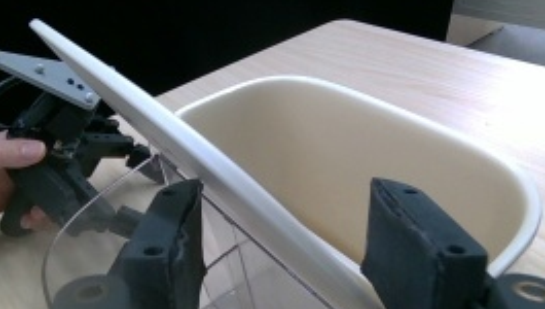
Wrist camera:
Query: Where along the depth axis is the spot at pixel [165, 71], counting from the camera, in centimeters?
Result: 106.9
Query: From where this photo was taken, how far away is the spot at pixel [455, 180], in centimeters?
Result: 17.7
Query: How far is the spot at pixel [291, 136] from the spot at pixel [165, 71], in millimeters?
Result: 883
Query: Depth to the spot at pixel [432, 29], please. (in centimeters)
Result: 161.3
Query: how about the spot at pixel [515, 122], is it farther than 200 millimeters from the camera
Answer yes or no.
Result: Yes.
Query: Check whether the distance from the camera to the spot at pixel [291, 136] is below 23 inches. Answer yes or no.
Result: Yes.
